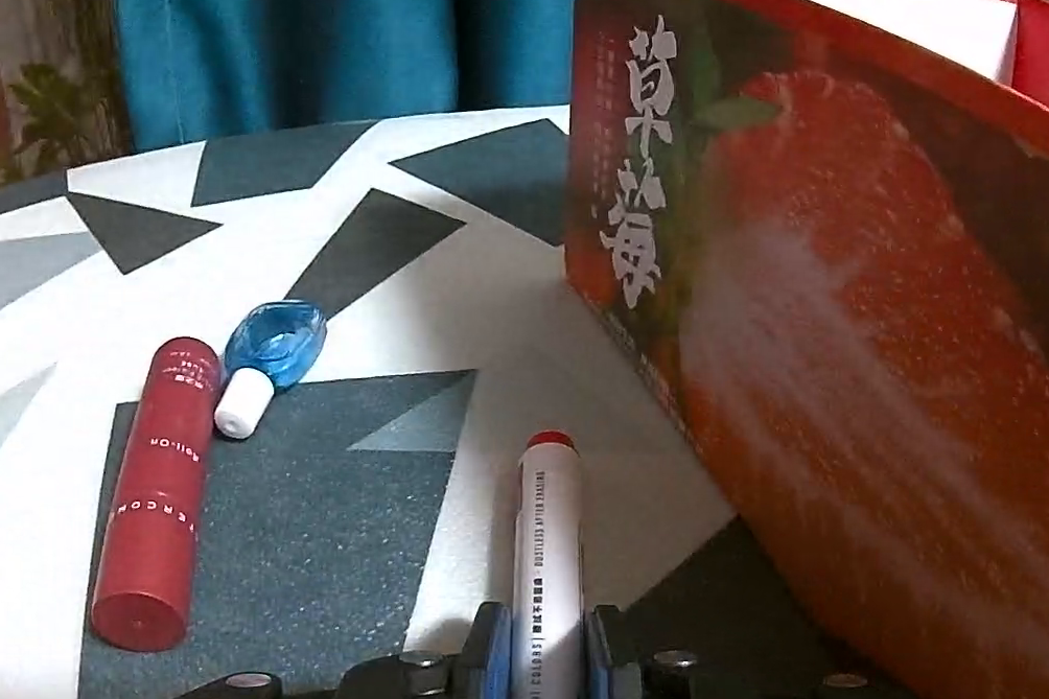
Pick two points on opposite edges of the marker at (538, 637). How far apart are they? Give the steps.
True size ≈ 1.2 cm
Edges: (513, 637), (582, 637)
Size in pixels = 582 − 513 = 69 px
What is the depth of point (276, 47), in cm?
42.3
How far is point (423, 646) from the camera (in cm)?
17.2
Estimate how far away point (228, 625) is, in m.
0.172
